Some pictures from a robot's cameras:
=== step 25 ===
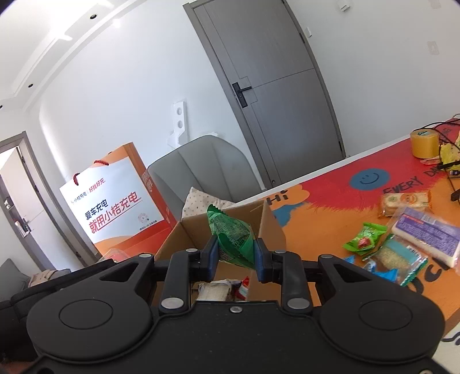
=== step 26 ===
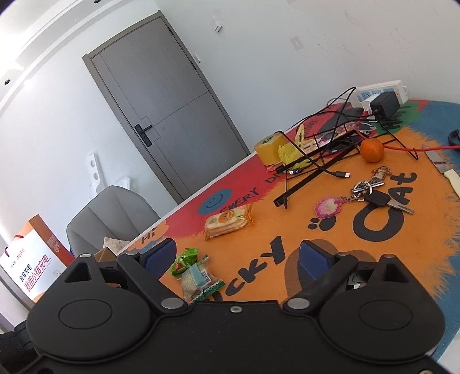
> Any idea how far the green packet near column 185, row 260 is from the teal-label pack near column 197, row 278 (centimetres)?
6.0
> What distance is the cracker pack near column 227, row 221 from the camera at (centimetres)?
35.3
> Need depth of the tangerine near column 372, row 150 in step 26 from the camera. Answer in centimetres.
28.7
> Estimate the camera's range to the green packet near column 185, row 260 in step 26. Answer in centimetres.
32.7
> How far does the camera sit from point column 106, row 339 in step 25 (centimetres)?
3.5
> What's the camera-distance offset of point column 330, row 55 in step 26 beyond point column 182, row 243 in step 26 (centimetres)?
14.9
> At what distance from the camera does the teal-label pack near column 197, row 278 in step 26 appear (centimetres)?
27.4
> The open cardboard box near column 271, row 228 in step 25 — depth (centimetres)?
27.3
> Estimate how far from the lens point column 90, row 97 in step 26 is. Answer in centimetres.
149.9
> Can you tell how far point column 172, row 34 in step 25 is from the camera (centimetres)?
150.5
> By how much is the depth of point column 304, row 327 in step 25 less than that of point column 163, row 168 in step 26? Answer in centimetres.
187.1
